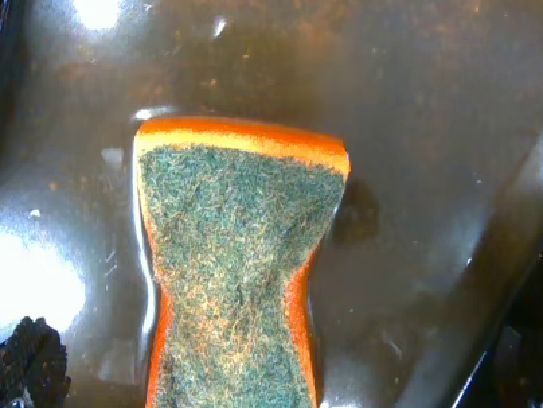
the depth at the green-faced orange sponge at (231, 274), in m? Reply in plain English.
In this image, the depth of the green-faced orange sponge at (231, 274) is roughly 0.122 m.
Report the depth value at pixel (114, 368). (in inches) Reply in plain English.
Seen from the camera, pixel (114, 368) lies at a depth of 6.0 in.
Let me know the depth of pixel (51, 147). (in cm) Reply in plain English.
The z-distance from the camera to pixel (51, 147) is 13.1 cm.
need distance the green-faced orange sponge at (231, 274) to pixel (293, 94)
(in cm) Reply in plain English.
The vector from the green-faced orange sponge at (231, 274) to pixel (293, 94) has a length of 5.4 cm.
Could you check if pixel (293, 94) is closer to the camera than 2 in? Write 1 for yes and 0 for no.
0
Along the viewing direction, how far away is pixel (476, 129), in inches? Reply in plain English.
The depth of pixel (476, 129) is 5.1 in.
